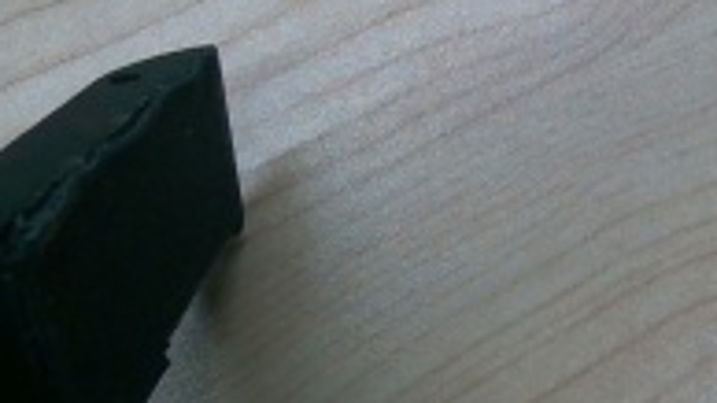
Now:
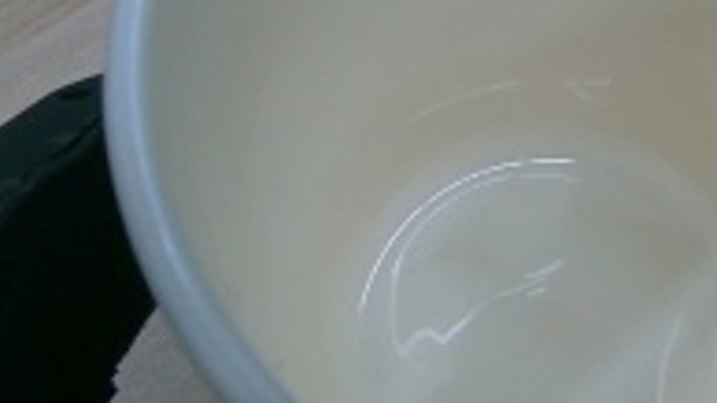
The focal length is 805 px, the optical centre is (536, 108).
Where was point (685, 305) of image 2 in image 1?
out of view
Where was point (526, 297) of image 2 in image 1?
out of view
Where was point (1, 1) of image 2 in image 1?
out of view
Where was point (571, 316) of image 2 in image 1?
out of view
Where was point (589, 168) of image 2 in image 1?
out of view
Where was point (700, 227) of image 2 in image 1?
out of view
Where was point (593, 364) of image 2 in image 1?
out of view
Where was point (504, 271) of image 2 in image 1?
out of view
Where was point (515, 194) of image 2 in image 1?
out of view
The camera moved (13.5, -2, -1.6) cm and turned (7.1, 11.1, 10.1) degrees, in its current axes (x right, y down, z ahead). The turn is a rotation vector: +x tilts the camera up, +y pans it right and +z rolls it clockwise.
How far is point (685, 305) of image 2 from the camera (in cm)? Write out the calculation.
In image 1: out of view, so can't triangulate
Depth ≈ 12.2 cm
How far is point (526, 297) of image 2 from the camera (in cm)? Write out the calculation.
In image 1: out of view, so can't triangulate
Depth ≈ 12.1 cm
